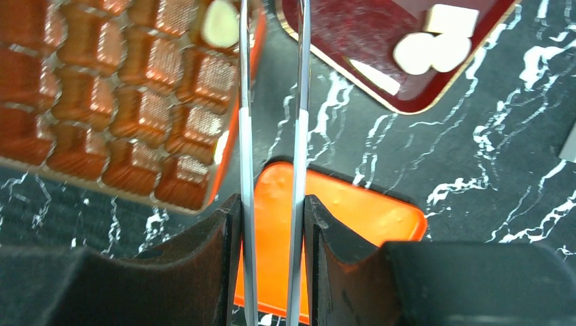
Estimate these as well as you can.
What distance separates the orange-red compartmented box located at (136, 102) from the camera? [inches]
10.1 in.
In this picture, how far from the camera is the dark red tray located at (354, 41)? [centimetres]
Looks like 26.5 cm.
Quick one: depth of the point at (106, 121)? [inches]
Roughly 10.4 in from the viewpoint.
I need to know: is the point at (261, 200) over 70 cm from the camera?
No.
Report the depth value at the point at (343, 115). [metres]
0.288 m or so.
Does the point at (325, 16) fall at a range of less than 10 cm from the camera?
No.
